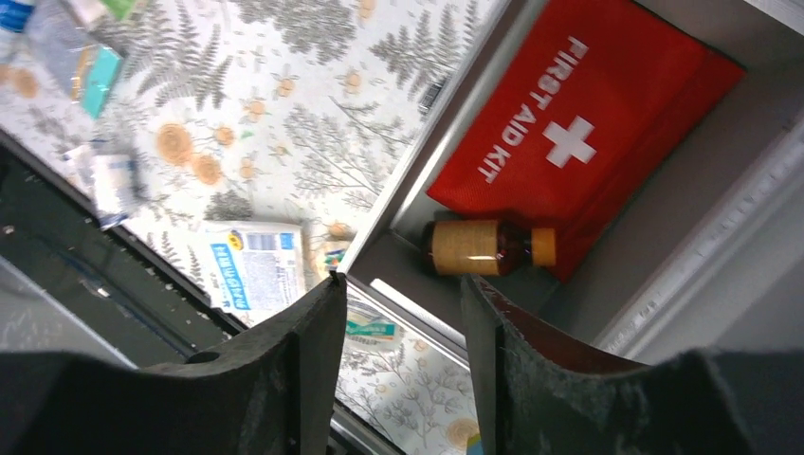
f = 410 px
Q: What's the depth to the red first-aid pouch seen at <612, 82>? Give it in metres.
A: 0.280 metres
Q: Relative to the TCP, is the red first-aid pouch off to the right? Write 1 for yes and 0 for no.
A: 1
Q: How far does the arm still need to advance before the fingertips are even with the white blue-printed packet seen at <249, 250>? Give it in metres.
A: 0.149 metres
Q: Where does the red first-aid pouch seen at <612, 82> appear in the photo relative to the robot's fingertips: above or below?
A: Above
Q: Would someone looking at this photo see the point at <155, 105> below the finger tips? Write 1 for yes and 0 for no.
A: 0
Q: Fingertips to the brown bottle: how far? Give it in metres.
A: 0.164 metres
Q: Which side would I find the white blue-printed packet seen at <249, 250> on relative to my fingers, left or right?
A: Left
